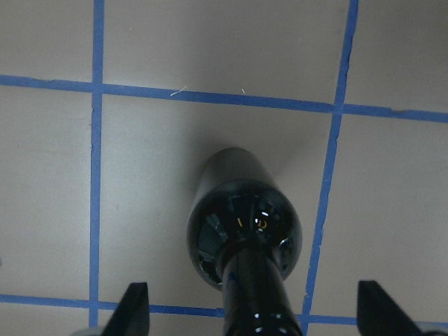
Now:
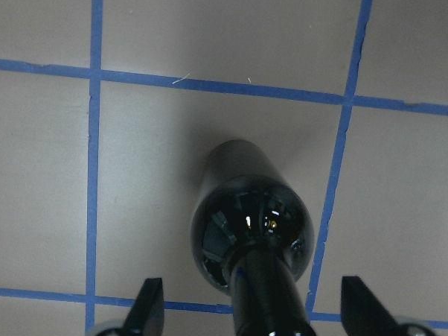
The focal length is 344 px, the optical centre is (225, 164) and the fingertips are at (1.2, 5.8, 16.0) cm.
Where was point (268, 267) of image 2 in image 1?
[257, 264]
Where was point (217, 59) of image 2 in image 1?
[213, 72]
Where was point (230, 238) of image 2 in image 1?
[222, 236]
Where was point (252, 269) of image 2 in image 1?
[242, 265]
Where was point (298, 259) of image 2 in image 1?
[287, 257]
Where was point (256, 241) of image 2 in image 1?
[246, 238]
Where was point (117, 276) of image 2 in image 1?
[119, 281]
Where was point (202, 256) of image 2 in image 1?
[198, 256]
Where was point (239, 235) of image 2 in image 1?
[230, 233]
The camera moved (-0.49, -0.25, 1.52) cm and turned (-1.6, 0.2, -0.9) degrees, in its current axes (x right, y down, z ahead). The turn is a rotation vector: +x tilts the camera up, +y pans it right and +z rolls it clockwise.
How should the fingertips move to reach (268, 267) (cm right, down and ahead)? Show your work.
Same point in image 1: (257, 264)
Lens distortion: small
Corrected for the turn = (257, 264) rotated by (1.6, -0.2, 0.9) degrees = (254, 254)
Parallax in x = 254 - 268 = -14 px
Pixels from centre = 254 - 225 = 29 px
Depth = (focal length · move right - pixels from centre · move ahead) / parallax = (344 · (-0.49) - 29 · 1.52) / (-14) = (-168.56 - 44.08) / (-14) = -212.64 / (-14) = 15.2 cm
Right of the camera = (x - centre x) · depth / focal length = (268 - 225) · 15.2 / 344 = 1.9 cm
Down from the camera = (y - centre y) · depth / focal length = (267 - 164) · 15.2 / 344 = 4.6 cm
Offset = (right, down, depth) - fingertips = (1.9, 4.6, 15.2) - (1.2, 5.8, 16.0) = (0.7, -1.2, -0.8) cm
Between the fingers? maybe
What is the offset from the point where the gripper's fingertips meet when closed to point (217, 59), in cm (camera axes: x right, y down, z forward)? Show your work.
Same point in image 1: (213, 72)
Lens distortion: small
Corrected for the turn = (213, 72) rotated by (1.6, -0.2, 0.9) degrees = (213, 61)
Parallax in x = 213 - 217 = -4 px, too small to triangulate
Depth by eye ≈ 32.1 cm
Right of the camera = (x - centre x) · depth / focal length = (217 - 225) · 32.1 / 344 = -0.7 cm
Down from the camera = (y - centre y) · depth / focal length = (59 - 164) · 32.1 / 344 = -9.8 cm
Offset = (right, down, depth) - fingertips = (-0.7, -9.8, 32.1) - (1.2, 5.8, 16.0) = (-1.9, -15.6, 16.1) cm
Between the fingers? no
